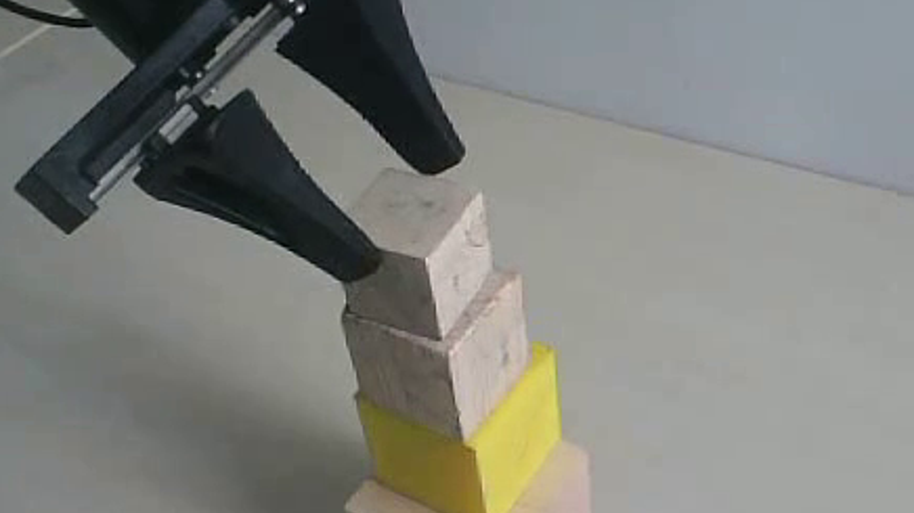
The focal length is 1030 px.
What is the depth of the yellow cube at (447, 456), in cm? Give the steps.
Physical size ≈ 8.3 cm
Edges: (378, 477), (559, 424)
Apparent size = √((559 − 378)² + (477 − 424)²) = 189 px
Depth = focal length × physical size / apparent size = 1030 × 8.3 / 189 = 45.2 cm
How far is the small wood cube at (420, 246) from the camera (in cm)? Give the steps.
Physical size ≈ 5.4 cm
Edges: (406, 329), (432, 179)
Apparent size = √((432 − 406)² + (329 − 179)²) = 152 px
Depth = focal length × physical size / apparent size = 1030 × 5.4 / 152 = 36.6 cm
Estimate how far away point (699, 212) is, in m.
0.712
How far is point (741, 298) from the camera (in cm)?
64.9
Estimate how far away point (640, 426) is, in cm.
58.1
